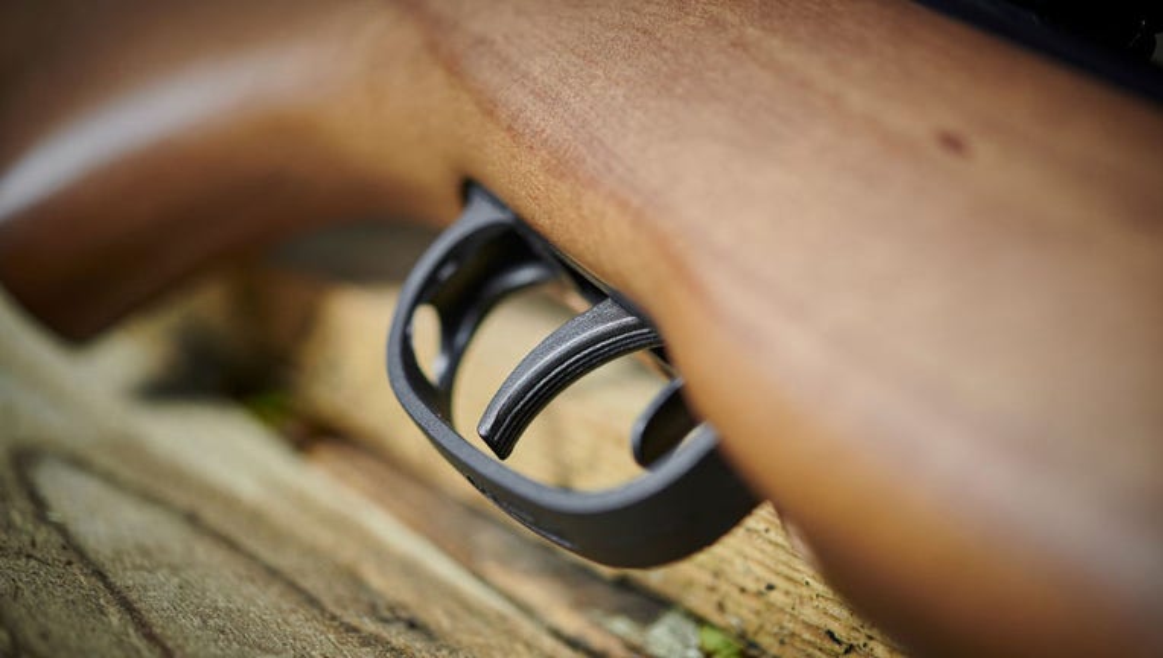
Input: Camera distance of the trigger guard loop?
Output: 18.8 cm
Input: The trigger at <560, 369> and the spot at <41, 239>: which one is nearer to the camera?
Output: the trigger at <560, 369>
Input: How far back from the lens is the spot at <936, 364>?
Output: 14.8 cm
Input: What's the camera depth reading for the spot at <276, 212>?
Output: 28.4 cm
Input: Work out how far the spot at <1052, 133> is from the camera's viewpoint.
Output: 15.9 cm
